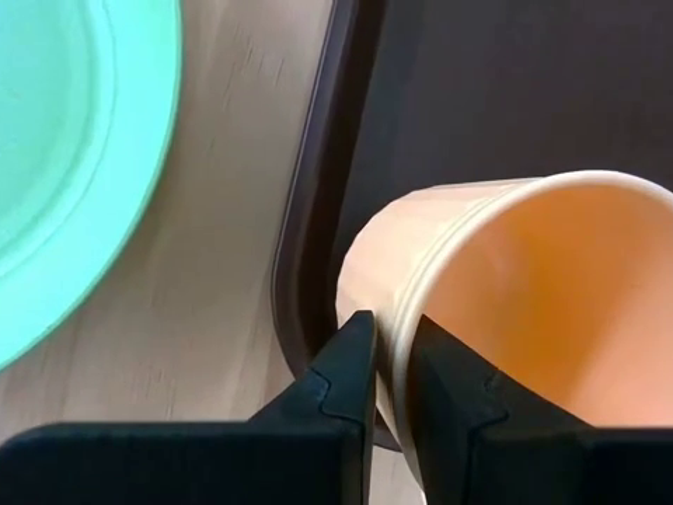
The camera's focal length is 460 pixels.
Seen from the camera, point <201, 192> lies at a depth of 7.3 inches.
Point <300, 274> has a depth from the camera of 6.7 inches.
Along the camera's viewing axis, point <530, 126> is 7.7 inches out.
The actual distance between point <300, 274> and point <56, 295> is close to 3.2 inches.
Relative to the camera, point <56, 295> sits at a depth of 6.0 inches.
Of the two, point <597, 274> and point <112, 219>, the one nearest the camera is point <597, 274>.
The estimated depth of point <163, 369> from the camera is 7.3 inches.
